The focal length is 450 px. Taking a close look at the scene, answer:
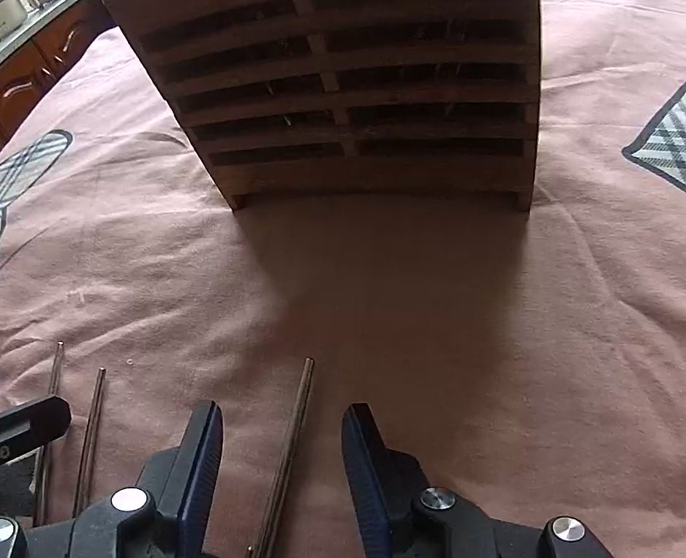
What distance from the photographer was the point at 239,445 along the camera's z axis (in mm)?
138

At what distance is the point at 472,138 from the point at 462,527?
133 millimetres

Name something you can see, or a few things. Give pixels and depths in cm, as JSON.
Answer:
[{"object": "wooden utensil holder", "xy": [341, 74], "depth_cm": 14.5}]

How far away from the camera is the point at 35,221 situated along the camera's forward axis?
0.254 m

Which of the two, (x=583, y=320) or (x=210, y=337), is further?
(x=210, y=337)

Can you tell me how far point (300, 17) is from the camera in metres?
0.128

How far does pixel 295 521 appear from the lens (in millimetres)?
119

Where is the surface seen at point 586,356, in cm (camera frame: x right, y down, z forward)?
(8.0, 2.4, 13.0)

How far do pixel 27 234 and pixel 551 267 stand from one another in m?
0.300

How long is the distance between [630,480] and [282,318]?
0.132 m

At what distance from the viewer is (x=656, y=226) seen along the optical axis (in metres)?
0.152

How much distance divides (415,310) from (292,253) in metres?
0.058

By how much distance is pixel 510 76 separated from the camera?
0.431 feet

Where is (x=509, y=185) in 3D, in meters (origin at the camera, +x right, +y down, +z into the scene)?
(0.067, -0.037, 0.169)

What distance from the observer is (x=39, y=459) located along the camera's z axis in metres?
0.145

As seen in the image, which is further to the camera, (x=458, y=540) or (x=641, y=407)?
(x=641, y=407)

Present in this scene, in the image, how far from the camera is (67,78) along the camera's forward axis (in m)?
0.456

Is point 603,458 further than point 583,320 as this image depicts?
No
